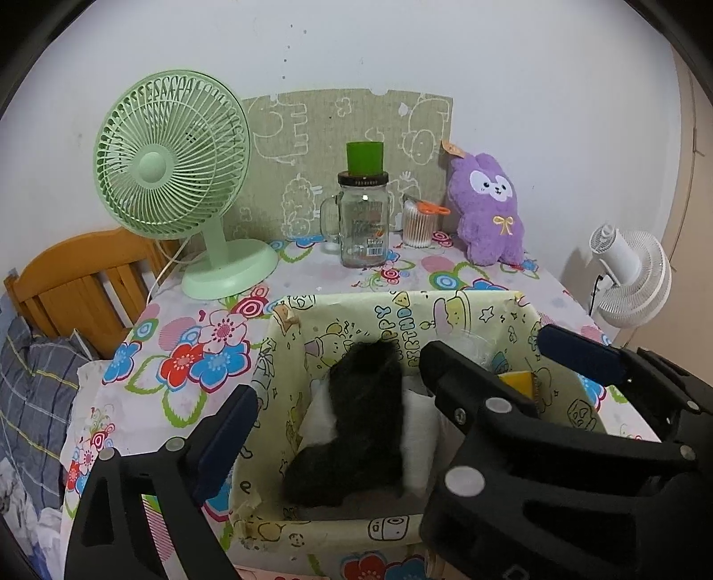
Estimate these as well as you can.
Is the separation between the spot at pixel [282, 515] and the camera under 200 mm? Yes.
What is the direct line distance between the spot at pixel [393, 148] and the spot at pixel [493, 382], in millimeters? Around 485 mm.
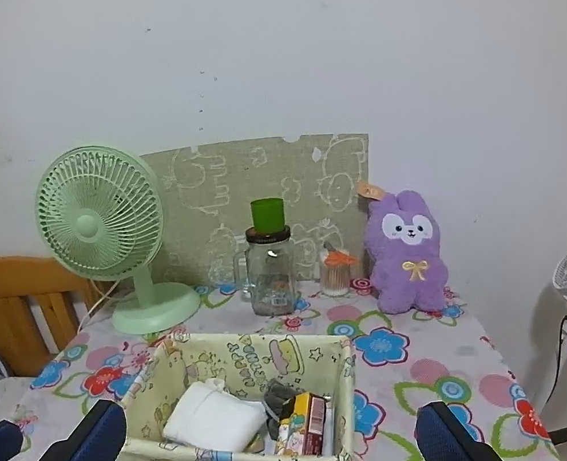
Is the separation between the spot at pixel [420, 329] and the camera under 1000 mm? Yes.
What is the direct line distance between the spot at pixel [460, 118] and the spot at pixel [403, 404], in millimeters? Around 529 mm.
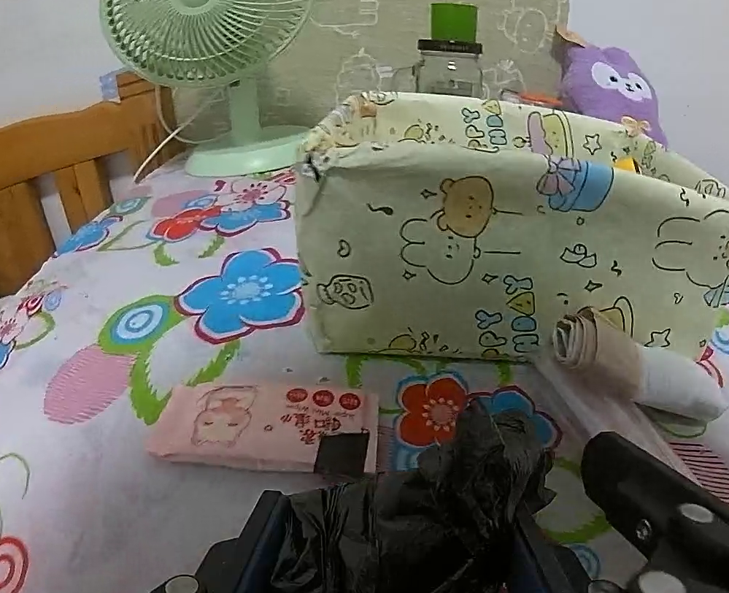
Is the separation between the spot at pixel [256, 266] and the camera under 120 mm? No.
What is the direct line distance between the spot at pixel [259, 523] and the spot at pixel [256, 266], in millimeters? Around 212 mm.
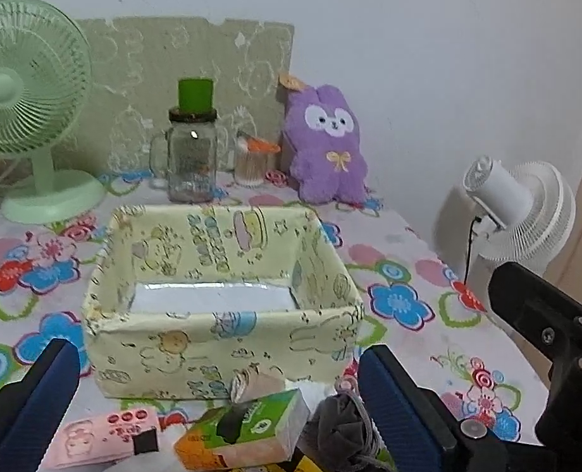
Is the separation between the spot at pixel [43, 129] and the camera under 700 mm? Yes.
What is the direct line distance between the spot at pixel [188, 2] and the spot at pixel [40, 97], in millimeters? Around 322 mm.
